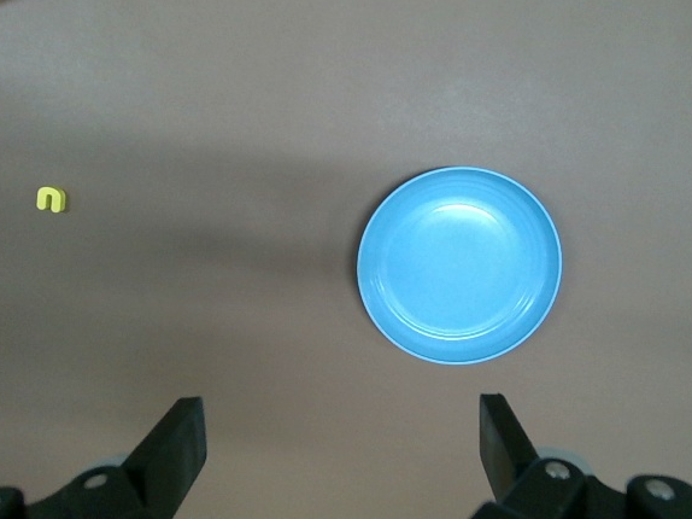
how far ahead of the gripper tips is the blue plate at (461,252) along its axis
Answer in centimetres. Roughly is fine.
Approximately 30 centimetres.
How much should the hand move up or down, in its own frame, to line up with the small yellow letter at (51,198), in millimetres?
Move 57 millimetres up.
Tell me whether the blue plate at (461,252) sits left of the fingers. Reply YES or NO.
NO.
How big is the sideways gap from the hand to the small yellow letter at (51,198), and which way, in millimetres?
Roughly 312 millimetres left.
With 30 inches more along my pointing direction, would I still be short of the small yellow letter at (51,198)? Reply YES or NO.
NO.
